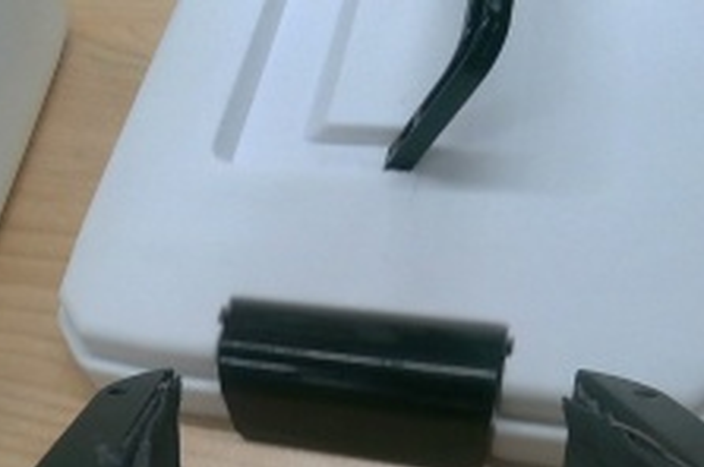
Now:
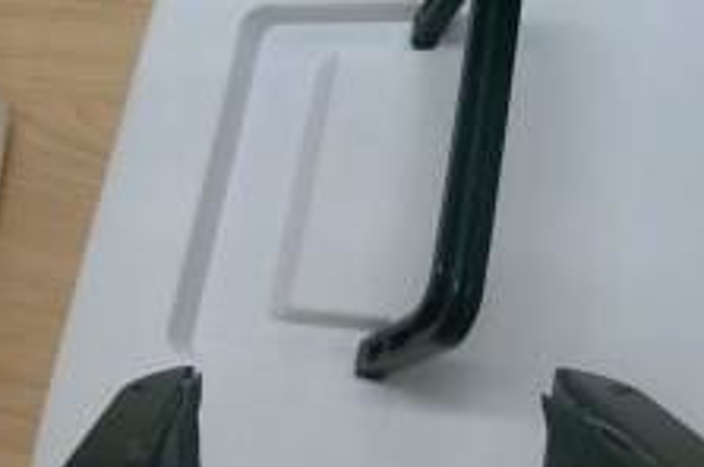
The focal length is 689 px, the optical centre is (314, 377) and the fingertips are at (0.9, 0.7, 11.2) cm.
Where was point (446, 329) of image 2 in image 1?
[470, 64]
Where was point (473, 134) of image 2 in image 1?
out of view
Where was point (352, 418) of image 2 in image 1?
[381, 201]
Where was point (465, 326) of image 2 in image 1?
[489, 59]
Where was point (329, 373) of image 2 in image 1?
[361, 171]
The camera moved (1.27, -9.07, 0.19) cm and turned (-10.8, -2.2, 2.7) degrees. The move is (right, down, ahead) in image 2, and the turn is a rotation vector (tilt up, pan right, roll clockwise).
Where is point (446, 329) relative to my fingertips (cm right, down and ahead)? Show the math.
Same point in image 1: (470, 64)
Lens distortion: small
With the camera's turn undone = (470, 64) rotated by (10.8, 2.2, -2.7) degrees = (498, -123)
Parallax in y = -123 − 329 = -452 px
Pixels from centre = -123 − 377 = -500 px
Depth = (focal length × move down − pixels from centre × move ahead) ÷ parallax = (689 × (-9.07) − (-500) × 0.19) ÷ (-452) = (-6249.23 − (-95)) ÷ (-452) = -6154.23 ÷ (-452) = 13.6 cm
Right of the camera = (x − centre x) × depth ÷ focal length = (446 − 314) × 13.6 ÷ 689 = 2.6 cm
Down from the camera = (y − centre y) × depth ÷ focal length = (329 − 377) × 13.6 ÷ 689 = -0.9 cm
Offset = (right, down, depth) − fingertips = (2.6, -0.9, 13.6) − (0.9, 0.7, 11.2) = (1.7, -1.6, 2.4) cm
Is that point where the fingertips would close? no
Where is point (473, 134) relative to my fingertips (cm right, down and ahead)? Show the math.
Same point in image 1: out of view, so can't triangulate
Depth ≈ 13.4 cm
Right of the camera = (x − centre x) × depth ÷ focal length = (473 − 314) × 13.4 ÷ 689 = 3.1 cm
Down from the camera = (y − centre y) × depth ÷ focal length = (134 − 377) × 13.4 ÷ 689 = -4.7 cm
Offset = (right, down, depth) − fingertips = (3.1, -4.7, 13.4) − (0.9, 0.7, 11.2) = (2.2, -5.4, 2.2) cm
Is that point where the fingertips would close? no
